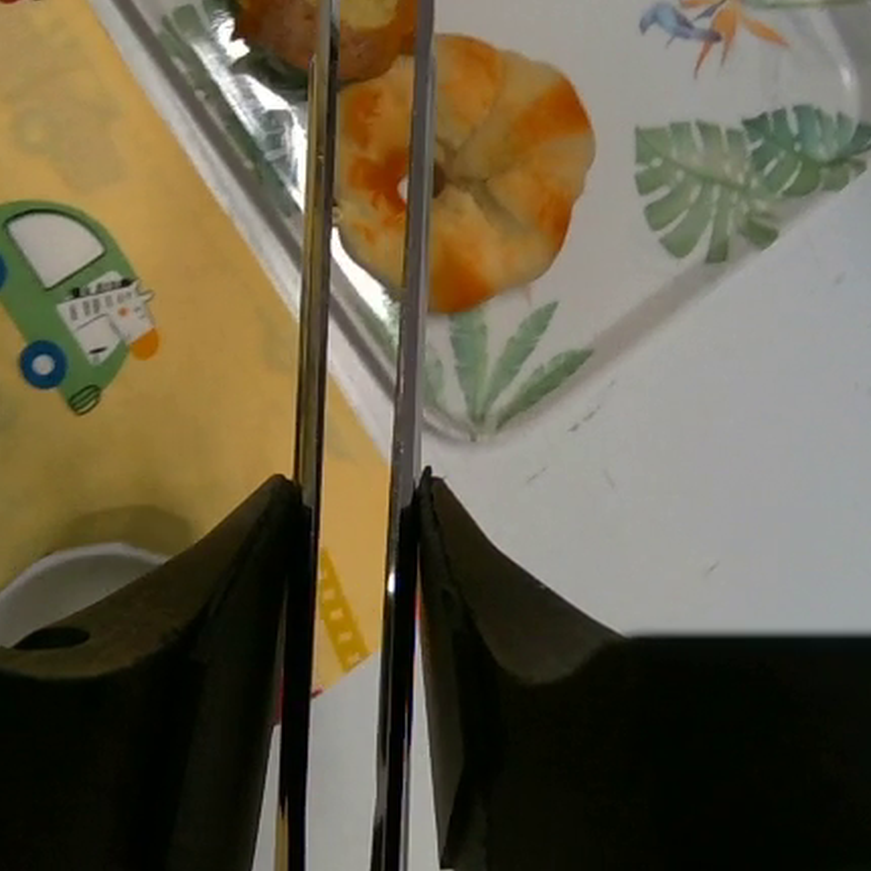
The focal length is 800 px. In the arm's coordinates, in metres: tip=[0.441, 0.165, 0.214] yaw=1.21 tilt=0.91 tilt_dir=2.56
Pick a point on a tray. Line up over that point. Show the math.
Tray: at (720, 37)
Going straight down, the gripper lands at: (252, 439)
Offset right in the picture ~ 0.219 m
Offset up in the picture ~ 0.193 m
Picture right, in the arm's axes = (cos(yaw), sin(yaw)) = (cos(1.21), sin(1.21)) = (0.353, 0.936)
Picture up, in the arm's axes = (-sin(yaw), cos(yaw)) = (-0.936, 0.353)
Move = offset right * picture right + offset up * picture up = 0.219 * (0.353, 0.936) + 0.193 * (-0.936, 0.353) = (-0.103, 0.273) m
Goal = tip + move = (0.441, 0.165) + (-0.103, 0.273) = (0.338, 0.438) m
Length of the move = sqrt((-0.103)**2 + 0.273**2) = 0.292 m
Lined up to begin with (within 0.02 m)? 0.292 >= 0.02, so no
